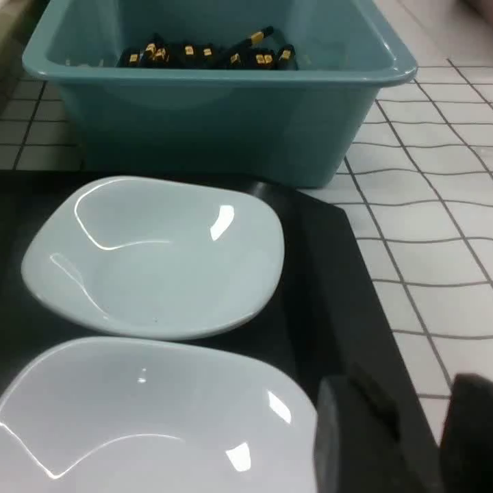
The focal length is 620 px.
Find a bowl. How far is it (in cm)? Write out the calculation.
Position in the image: (153, 262)
Endpoints: (31, 242), (279, 277)
Size in the image = √((279 − 31)² + (277 − 242)²) = 250 px
True size ≈ 12.6 cm
Depth = focal length × true size / size in the image = 620 × 12.6 / 250 = 31.2 cm
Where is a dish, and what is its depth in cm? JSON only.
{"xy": [128, 415], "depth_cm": 26.0}
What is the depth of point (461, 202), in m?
0.392
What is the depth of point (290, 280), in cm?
32.9
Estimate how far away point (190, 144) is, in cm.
38.4
